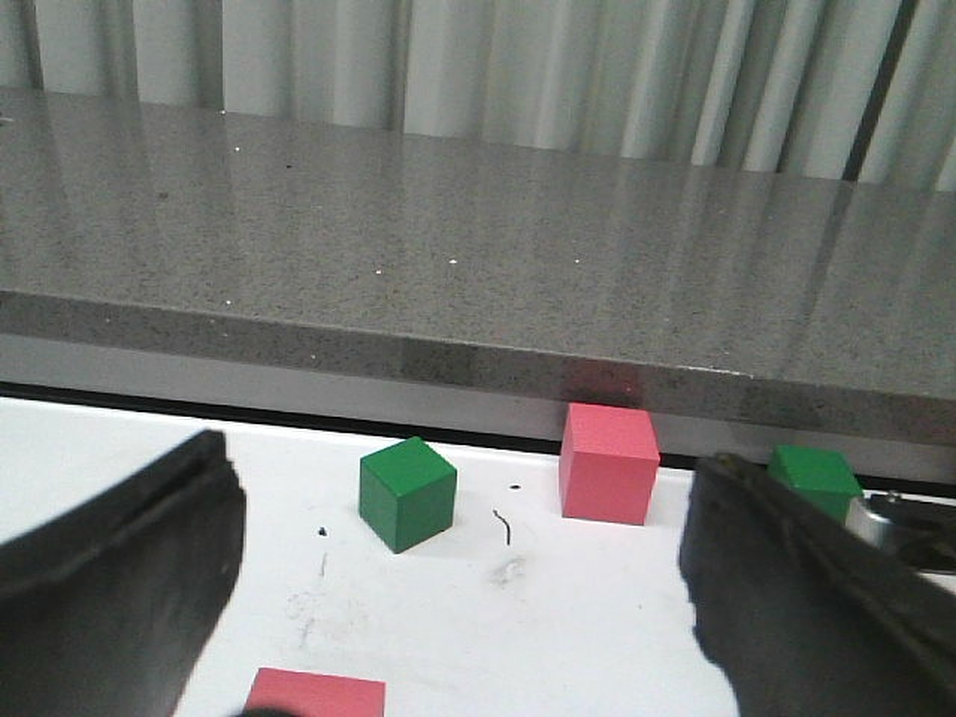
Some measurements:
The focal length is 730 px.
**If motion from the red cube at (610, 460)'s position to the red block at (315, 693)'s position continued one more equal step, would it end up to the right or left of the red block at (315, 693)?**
left

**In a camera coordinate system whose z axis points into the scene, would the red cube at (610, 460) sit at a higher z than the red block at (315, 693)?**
yes

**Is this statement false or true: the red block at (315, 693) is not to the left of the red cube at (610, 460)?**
false

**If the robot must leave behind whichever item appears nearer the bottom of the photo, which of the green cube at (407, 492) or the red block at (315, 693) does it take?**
the green cube

